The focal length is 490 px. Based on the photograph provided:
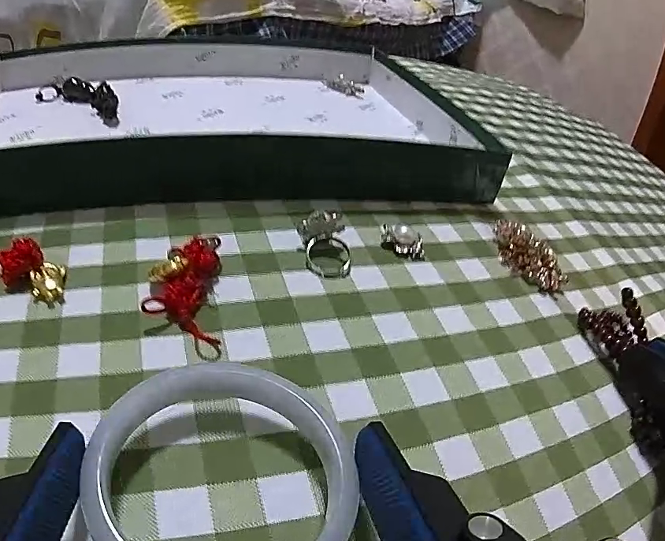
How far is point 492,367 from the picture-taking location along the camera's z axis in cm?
17.9

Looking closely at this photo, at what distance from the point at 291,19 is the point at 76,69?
1.759 feet

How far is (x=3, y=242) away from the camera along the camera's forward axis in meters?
0.177

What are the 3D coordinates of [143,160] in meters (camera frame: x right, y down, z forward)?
(-0.082, -0.050, 0.201)

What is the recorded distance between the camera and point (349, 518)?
0.109m

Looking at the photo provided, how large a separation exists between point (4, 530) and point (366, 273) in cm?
16.8

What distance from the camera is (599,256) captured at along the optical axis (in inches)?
10.75

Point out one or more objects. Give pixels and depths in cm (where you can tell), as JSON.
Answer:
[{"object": "dark green tray", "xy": [199, 179], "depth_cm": 21.7}, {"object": "pale jade bangle", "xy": [219, 494]}]

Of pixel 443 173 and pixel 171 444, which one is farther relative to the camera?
pixel 443 173

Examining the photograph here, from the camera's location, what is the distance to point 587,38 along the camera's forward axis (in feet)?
4.691

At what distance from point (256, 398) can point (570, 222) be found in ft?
0.849

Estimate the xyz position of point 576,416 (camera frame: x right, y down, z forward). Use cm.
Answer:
(9.9, 5.3, 16.8)

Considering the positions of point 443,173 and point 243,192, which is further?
point 443,173

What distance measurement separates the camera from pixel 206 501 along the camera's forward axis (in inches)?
4.55

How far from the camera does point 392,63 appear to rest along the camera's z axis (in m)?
0.383

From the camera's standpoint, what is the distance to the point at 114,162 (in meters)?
0.196

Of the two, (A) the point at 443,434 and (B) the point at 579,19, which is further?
(B) the point at 579,19

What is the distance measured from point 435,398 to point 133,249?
0.435ft
